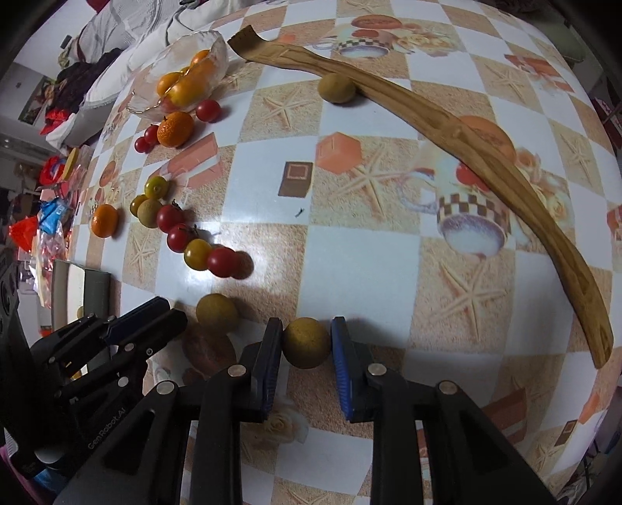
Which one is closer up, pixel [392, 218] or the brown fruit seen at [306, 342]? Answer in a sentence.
The brown fruit seen at [306, 342] is nearer.
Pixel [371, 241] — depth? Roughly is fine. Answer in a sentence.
It's about 13 cm away.
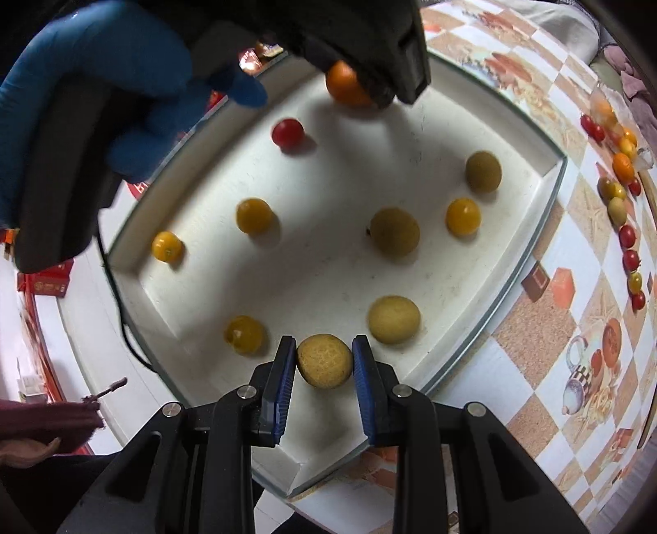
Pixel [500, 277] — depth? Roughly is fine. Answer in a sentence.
It's about 12 cm away.
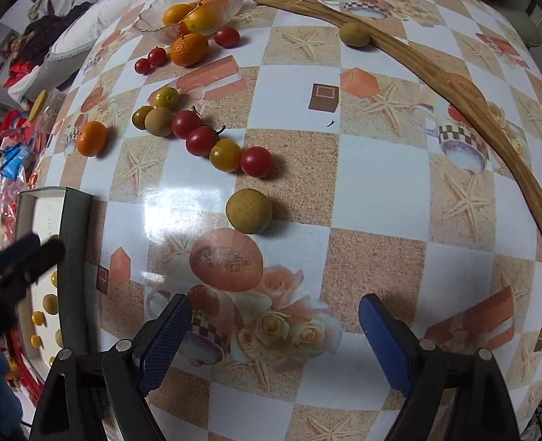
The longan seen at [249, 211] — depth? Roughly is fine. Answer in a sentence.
It's about 13 cm away.
